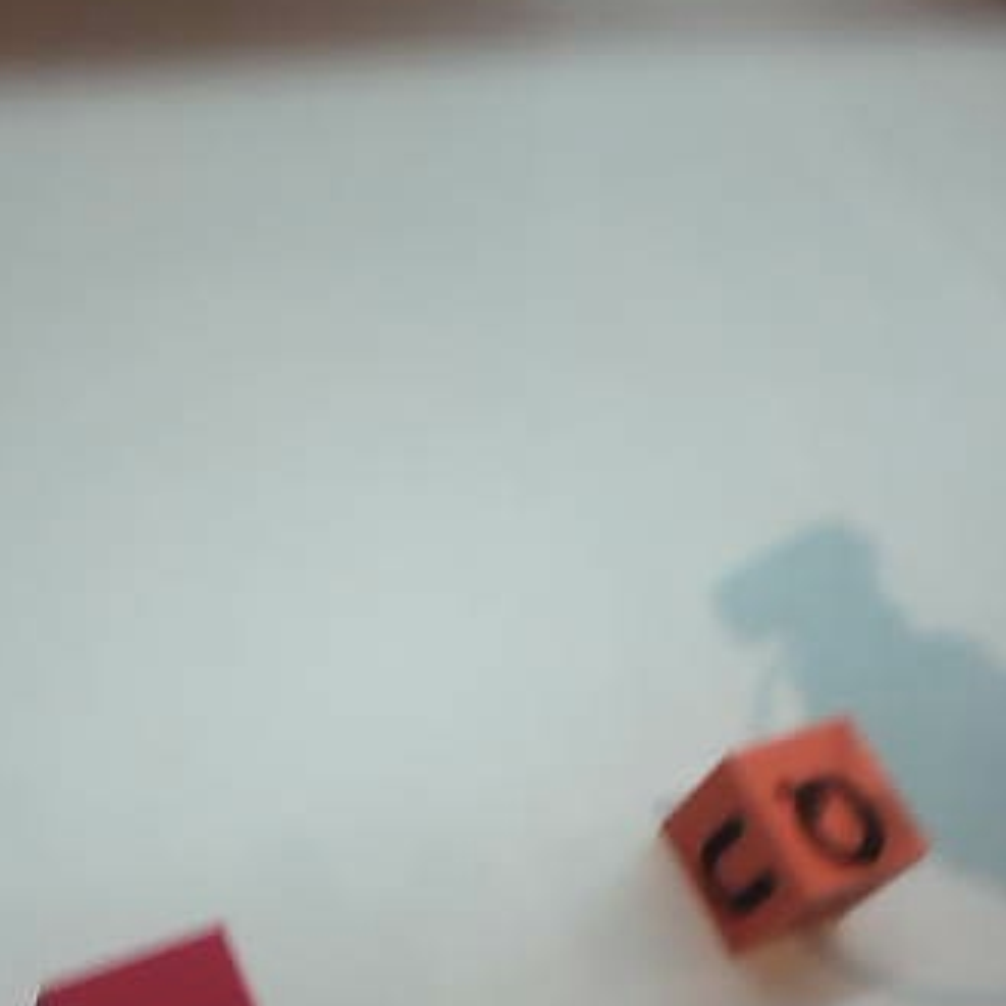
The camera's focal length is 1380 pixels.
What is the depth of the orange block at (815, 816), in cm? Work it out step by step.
Real span ≈ 7.2 cm
Edges: (694, 886), (885, 776)
Apparent span = √((885 − 694)² + (886 − 776)²) = 220 px
Distance from the camera = focal length × real span ÷ apparent span = 1380 × 7.2 ÷ 220 = 45.2 cm
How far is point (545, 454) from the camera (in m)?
0.577
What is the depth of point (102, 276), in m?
0.564
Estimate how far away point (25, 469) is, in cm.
50.5
